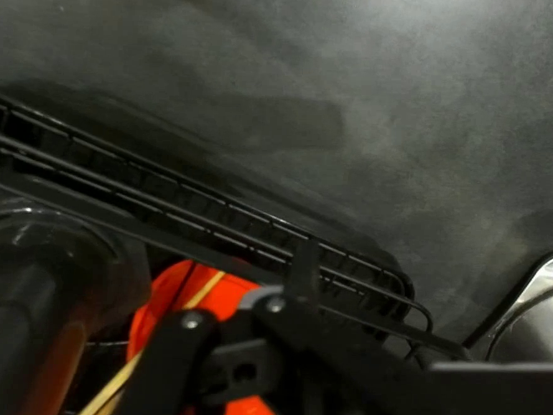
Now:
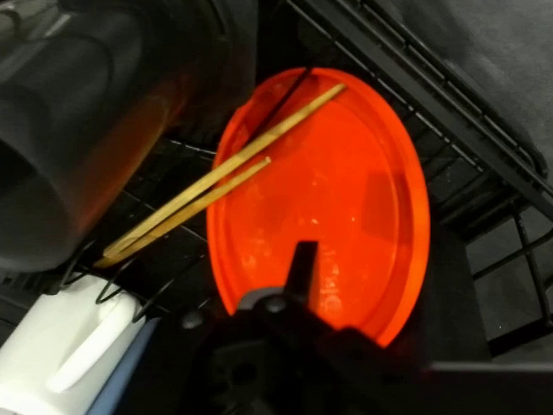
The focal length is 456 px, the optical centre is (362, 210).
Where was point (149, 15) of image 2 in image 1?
[52, 263]
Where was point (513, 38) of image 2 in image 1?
[356, 186]
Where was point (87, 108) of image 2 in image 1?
[16, 368]
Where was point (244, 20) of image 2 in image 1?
[134, 239]
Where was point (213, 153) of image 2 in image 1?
[126, 343]
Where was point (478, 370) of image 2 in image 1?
on the gripper
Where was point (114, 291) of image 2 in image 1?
out of view
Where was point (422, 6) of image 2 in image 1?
[279, 181]
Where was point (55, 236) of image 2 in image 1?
out of view
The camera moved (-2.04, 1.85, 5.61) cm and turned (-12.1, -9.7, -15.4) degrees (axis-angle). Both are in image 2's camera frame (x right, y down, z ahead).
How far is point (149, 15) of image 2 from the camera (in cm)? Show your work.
In image 1: (52, 263)
Lens distortion: small
With the camera's turn undone = (52, 263) rotated by (12.1, 9.7, 15.4) degrees = (160, 99)
Parallax in y = 99 - 15 = 84 px
Pixels from centre = 99 - 210 = -111 px
Depth = (focal length * move down - pixels from centre * move ahead) / parallax = (456 * 1.85 - (-111) * 5.61) / 84 = (843.6 - (-622.71)) / 84 = 1466.31 / 84 = 17.5 cm
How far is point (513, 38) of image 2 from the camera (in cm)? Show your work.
In image 1: (356, 186)
Lens distortion: small
With the camera's turn undone = (356, 186) rotated by (12.1, 9.7, 15.4) degrees = (455, 97)
Parallax in y = 97 - 38 = 59 px
Pixels from centre = 97 - 210 = -113 px
Depth = (focal length * move down - pixels from centre * move ahead) / parallax = (456 * 1.85 - (-113) * 5.61) / 59 = (843.6 - (-633.93)) / 59 = 1477.53 / 59 = 25.0 cm
